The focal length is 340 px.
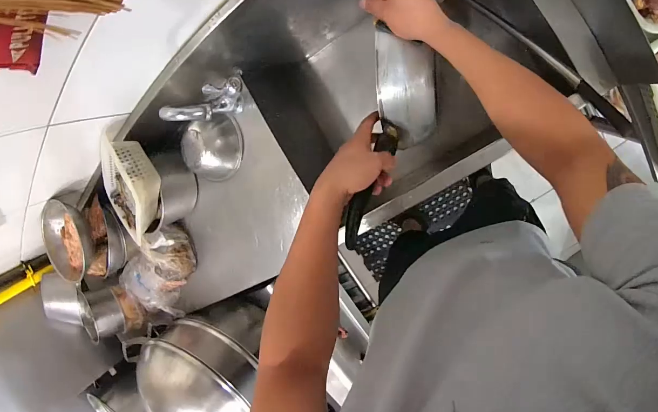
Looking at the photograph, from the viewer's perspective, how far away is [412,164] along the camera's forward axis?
74.8 cm

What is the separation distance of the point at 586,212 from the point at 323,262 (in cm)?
28.5

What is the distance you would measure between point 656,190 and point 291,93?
24.95 inches

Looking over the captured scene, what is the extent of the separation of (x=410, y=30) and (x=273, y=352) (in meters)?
0.42

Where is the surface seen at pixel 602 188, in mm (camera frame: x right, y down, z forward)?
(243, -9, 226)

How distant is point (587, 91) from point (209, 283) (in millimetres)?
866

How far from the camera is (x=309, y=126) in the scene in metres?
0.69

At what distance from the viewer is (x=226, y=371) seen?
2.600 ft

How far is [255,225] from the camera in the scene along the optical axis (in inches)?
26.21

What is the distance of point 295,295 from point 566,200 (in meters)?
0.30

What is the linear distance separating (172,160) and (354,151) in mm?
484

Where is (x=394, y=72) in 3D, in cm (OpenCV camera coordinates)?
(8.8, -18.2, 42.6)

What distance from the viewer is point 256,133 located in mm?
603

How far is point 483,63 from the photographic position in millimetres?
340

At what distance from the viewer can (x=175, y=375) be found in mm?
641

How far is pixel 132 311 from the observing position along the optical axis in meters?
0.81

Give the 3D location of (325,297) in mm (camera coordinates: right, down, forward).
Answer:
(-5, 104, 370)

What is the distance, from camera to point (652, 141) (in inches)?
13.58
